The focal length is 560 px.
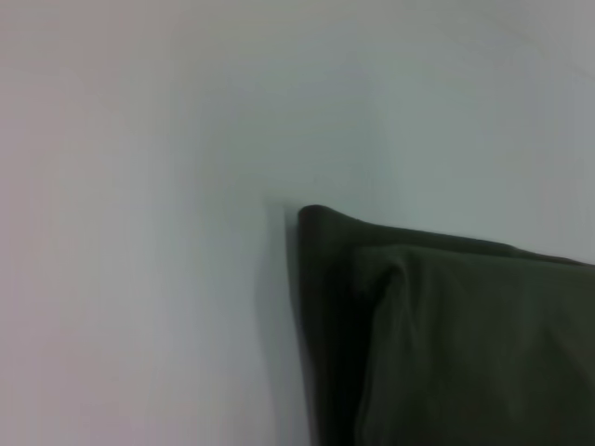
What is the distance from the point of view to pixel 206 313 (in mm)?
200

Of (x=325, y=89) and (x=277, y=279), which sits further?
(x=325, y=89)

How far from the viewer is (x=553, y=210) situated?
0.36m

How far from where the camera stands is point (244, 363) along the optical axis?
20.1 centimetres

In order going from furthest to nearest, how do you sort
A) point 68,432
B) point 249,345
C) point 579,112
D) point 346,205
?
point 579,112 > point 346,205 > point 249,345 > point 68,432

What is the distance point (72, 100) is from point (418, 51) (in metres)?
0.22

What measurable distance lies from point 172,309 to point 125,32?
11.3 cm

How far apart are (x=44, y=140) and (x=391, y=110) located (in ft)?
0.60

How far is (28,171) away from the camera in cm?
18.5

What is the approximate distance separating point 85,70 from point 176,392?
0.12 m

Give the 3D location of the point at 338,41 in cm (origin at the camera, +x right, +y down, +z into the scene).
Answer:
(2.5, -9.9, 30.4)

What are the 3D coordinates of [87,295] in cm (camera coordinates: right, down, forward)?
(-6.4, 2.2, 18.0)

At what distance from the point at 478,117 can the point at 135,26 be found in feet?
0.72

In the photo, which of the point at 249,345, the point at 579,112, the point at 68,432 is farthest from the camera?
the point at 579,112

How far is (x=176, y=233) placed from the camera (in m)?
0.20

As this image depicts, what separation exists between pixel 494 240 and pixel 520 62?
0.17 m

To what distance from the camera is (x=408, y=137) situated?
1.005 ft

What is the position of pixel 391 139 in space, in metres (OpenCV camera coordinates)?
(0.053, -0.046, 0.297)

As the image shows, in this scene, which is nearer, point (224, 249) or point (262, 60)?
point (224, 249)

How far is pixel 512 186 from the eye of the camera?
13.67 inches

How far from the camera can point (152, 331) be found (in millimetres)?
187

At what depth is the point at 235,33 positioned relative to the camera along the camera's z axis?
10.30 inches

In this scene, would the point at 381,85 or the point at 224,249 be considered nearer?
the point at 224,249
